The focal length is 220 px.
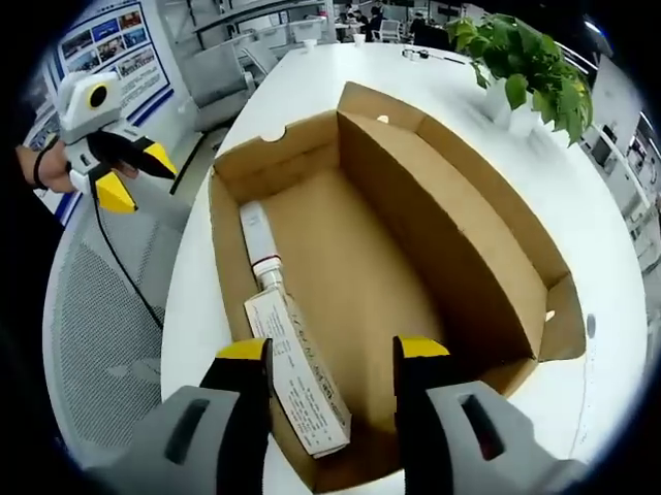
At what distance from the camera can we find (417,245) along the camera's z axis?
0.182 metres

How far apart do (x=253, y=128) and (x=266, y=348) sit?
0.432 meters

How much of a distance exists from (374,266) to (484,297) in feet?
0.368

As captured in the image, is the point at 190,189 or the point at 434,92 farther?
the point at 190,189

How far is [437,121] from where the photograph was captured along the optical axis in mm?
252

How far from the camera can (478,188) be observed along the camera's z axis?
0.741 feet

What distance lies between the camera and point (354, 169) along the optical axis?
0.241 m

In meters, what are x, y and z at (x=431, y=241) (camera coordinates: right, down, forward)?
(0.079, -0.002, 0.160)

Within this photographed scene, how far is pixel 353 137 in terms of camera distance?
20.7 centimetres

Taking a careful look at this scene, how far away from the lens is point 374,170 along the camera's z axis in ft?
0.661

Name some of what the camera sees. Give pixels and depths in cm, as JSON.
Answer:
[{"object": "small carton", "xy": [300, 382], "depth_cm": 11.0}, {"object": "cardboard box", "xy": [496, 243], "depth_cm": 13.4}]

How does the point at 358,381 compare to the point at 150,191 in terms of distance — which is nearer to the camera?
the point at 358,381

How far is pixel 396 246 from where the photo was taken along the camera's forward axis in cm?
21.6

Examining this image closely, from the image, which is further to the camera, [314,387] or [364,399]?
[364,399]

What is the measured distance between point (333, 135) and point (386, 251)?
0.479ft

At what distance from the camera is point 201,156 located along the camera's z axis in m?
1.736

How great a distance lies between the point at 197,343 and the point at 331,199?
0.229 metres

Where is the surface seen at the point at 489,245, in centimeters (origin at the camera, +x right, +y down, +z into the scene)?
(10.9, 0.1, 12.2)
